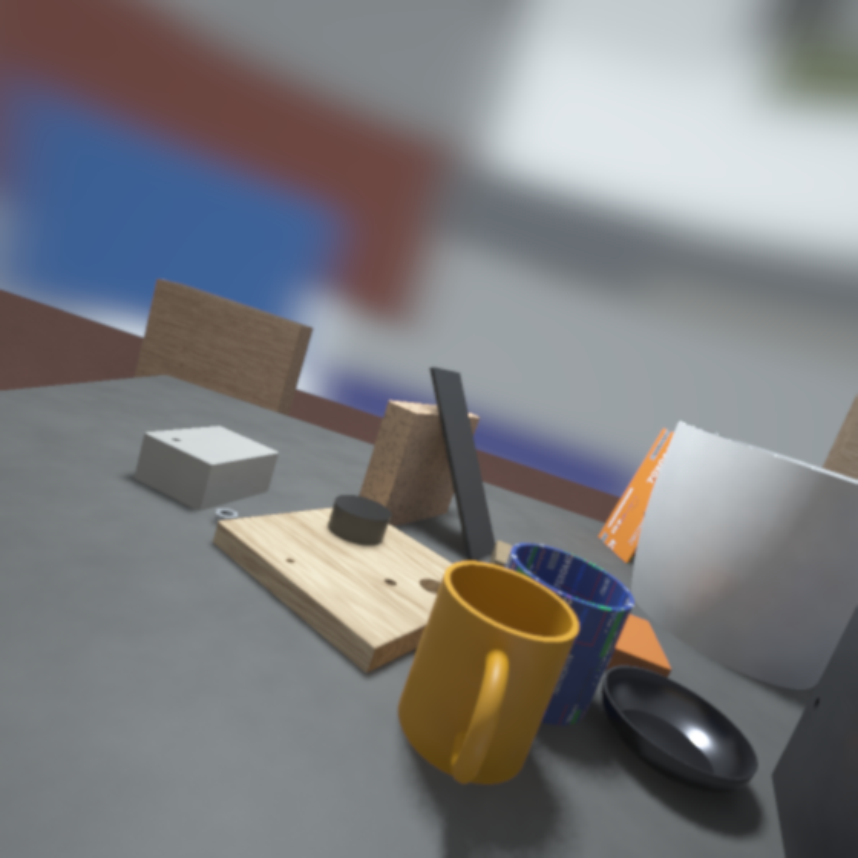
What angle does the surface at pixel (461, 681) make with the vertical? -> 0°
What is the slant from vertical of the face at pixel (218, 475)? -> 0°
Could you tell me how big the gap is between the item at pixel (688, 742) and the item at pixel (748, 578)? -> 13.3 cm
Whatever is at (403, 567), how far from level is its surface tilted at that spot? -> 0°
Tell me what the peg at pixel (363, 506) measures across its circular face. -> 4.9 cm
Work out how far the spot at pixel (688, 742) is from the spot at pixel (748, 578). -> 16.9 cm
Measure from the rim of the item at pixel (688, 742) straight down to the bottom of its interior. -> 2.1 cm
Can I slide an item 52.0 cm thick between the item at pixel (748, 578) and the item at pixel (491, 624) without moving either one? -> no
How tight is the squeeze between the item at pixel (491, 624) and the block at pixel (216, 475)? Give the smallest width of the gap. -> 23.0 cm
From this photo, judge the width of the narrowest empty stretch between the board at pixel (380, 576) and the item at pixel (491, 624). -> 2.1 cm
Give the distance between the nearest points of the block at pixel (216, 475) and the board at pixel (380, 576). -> 4.8 cm
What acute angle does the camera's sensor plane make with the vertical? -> 10°
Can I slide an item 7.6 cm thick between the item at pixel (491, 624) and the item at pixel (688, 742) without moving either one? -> no
